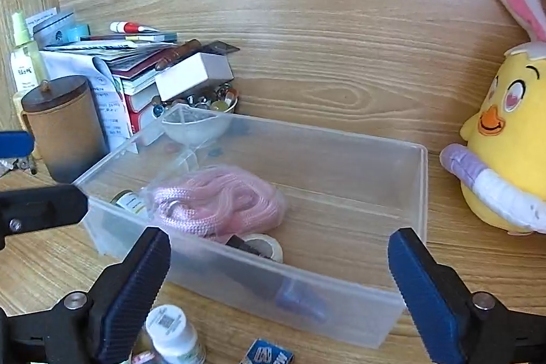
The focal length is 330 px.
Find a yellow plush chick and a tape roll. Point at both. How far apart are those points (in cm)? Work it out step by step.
Yellow plush chick: pixel (526, 156), depth ≈ 20.7 cm
Tape roll: pixel (264, 243), depth ≈ 24.8 cm
Gap across the image ≈ 21.6 cm
Depth gap = 24.8 - 20.7 = 4.1 cm
Total distance = √(gap across the image² + depth gap²) = √(21.6² + 4.1²) = 22.0 cm
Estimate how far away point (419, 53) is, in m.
0.344
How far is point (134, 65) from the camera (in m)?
0.363
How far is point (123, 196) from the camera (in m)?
0.252
